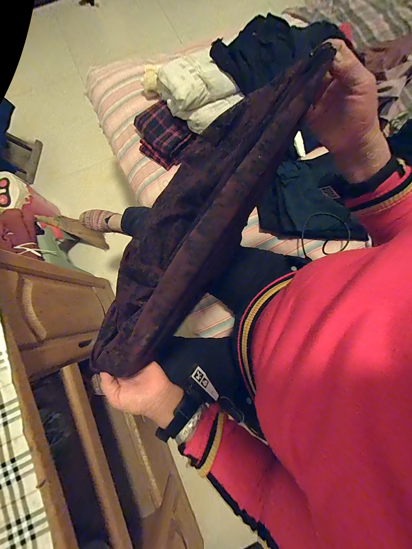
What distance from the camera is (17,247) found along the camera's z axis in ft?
2.62

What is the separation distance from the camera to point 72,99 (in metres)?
1.29

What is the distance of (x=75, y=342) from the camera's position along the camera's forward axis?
65.9 cm

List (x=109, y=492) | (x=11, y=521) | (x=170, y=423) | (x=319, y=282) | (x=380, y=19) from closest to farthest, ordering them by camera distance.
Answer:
(x=319, y=282)
(x=170, y=423)
(x=11, y=521)
(x=109, y=492)
(x=380, y=19)

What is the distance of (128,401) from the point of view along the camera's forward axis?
0.29 m

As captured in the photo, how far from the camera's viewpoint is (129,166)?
71.4 centimetres

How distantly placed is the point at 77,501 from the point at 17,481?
222mm

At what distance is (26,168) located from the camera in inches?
49.24

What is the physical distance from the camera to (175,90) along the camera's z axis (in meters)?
0.54

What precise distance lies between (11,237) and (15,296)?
1.618ft

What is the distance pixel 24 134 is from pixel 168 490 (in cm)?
219.0

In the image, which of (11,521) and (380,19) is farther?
(380,19)

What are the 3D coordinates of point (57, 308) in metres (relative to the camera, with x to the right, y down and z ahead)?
(-0.502, 0.115, 0.647)

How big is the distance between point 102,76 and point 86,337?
39.61 inches

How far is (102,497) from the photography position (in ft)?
1.71

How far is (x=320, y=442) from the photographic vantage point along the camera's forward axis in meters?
0.19

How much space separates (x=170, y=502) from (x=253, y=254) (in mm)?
1010

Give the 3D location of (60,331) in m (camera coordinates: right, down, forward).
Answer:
(-0.468, 0.185, 0.617)

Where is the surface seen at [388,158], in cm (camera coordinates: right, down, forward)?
(26.6, -16.9, 28.0)

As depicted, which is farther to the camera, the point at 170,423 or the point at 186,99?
the point at 186,99

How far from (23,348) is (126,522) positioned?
0.58 m

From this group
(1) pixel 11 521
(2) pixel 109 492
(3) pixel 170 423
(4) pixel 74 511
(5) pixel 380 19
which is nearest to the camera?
(3) pixel 170 423

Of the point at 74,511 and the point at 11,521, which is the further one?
the point at 74,511
